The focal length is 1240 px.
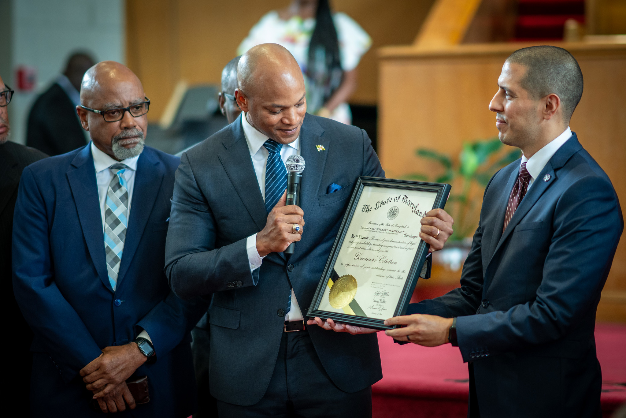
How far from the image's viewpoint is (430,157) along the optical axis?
8.49m

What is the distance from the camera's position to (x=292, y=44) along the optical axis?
1466cm

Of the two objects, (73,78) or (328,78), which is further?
(328,78)

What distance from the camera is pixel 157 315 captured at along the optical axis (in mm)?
4133

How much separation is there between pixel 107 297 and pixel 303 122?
89 cm

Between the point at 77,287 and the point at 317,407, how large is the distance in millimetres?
953

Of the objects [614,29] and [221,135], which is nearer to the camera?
[221,135]

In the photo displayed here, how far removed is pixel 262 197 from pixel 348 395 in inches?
25.6

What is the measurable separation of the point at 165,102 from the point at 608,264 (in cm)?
1530

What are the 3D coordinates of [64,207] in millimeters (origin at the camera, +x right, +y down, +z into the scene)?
(-832, -7, 4141)

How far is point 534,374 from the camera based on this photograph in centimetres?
343

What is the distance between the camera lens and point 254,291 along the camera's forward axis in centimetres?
372

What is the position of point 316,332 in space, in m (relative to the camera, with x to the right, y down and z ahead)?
(0.01, 0.37, 3.70)

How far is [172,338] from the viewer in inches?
162

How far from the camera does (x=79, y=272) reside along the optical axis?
4.11 m

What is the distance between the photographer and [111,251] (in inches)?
164

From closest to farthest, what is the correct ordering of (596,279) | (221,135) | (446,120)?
(596,279) → (221,135) → (446,120)

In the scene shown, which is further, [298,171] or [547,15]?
[547,15]

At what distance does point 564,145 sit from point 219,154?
106 cm

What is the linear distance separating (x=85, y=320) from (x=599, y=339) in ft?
12.4

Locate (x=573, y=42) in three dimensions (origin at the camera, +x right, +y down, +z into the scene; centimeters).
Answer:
(167, -107, 795)

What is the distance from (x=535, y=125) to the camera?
3.51 meters

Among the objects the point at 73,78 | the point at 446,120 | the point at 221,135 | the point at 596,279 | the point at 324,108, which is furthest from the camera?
the point at 324,108
